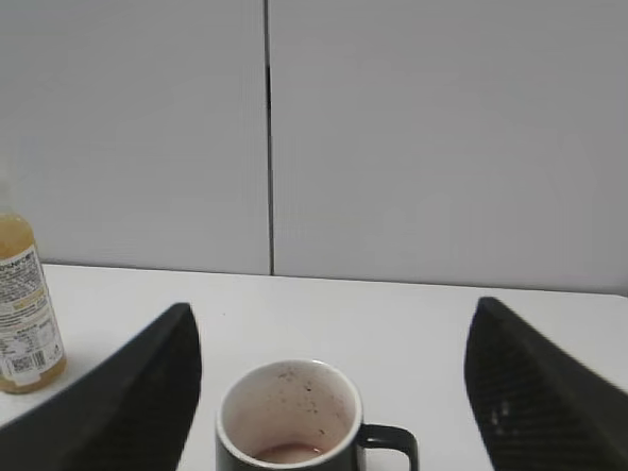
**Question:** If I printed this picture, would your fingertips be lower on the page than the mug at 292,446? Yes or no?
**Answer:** no

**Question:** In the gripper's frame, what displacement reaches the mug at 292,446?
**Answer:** left by 2.7 centimeters, down by 19.7 centimeters, forward by 16.0 centimeters

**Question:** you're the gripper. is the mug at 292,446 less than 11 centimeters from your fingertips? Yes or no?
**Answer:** no

